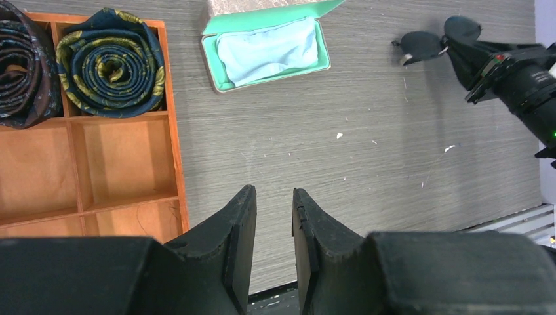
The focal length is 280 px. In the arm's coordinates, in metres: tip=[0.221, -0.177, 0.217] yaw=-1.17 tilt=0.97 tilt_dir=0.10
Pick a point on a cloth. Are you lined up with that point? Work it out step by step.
Cloth: pixel (267, 50)
Going straight down, the gripper lands at: (205, 179)
Offset right in the picture ~ 0.069 m
Offset up in the picture ~ 0.159 m
Picture right, in the arm's axes = (cos(yaw), sin(yaw)) = (cos(-1.17), sin(-1.17)) = (0.390, -0.921)
Picture up, in the arm's axes = (-sin(yaw), cos(yaw)) = (0.921, 0.390)
Move = offset right * picture right + offset up * picture up = 0.069 * (0.390, -0.921) + 0.159 * (0.921, 0.390) = (0.173, -0.002) m
Goal = tip + move = (0.221, -0.177) + (0.173, -0.002) = (0.394, -0.179) m
Length of the move = sqrt(0.173**2 + (-0.002)**2) = 0.173 m
Lined up (within 0.02 m)? 0.173 >= 0.02, so no
